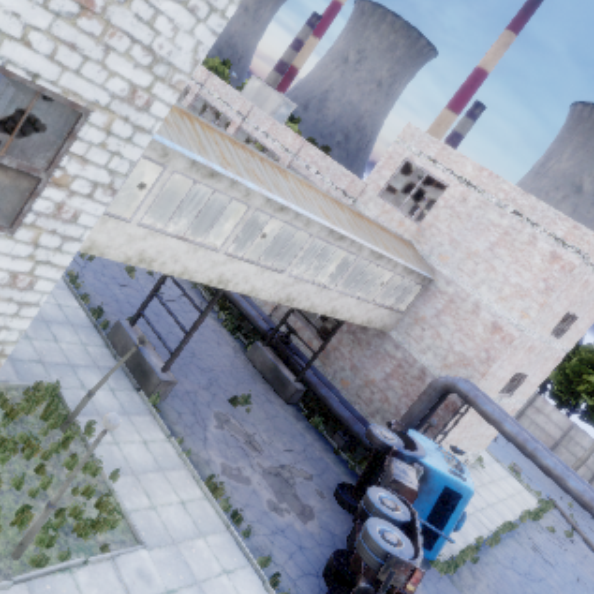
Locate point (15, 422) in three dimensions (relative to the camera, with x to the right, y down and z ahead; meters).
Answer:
(-6.63, 2.89, 14.03)

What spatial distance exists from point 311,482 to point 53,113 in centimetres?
1565

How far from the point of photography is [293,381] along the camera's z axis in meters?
25.5

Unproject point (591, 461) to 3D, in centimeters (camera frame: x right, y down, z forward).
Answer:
(1998, 1094, 4518)

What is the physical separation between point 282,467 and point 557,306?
1299cm

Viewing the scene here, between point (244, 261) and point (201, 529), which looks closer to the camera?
point (201, 529)

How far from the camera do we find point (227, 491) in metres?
17.6

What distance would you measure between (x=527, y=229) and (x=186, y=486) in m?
16.4

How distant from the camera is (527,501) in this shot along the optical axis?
36226 mm

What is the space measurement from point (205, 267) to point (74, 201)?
24.0ft

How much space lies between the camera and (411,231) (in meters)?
27.0

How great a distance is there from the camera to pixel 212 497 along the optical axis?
1664 centimetres

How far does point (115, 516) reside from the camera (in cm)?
1359

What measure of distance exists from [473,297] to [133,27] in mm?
20524

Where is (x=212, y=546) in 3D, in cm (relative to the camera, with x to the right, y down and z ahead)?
(-212, 593, 1533)

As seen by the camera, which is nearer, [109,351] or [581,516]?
[109,351]

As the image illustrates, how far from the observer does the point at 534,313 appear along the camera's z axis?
2405 cm

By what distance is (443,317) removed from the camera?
84.7ft

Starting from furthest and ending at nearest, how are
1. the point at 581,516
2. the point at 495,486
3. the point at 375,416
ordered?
the point at 581,516
the point at 495,486
the point at 375,416

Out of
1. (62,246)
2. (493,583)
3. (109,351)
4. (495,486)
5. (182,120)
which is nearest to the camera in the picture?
(62,246)

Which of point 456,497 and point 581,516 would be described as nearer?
point 456,497

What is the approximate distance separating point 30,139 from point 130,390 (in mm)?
10265

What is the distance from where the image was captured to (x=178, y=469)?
1688 centimetres
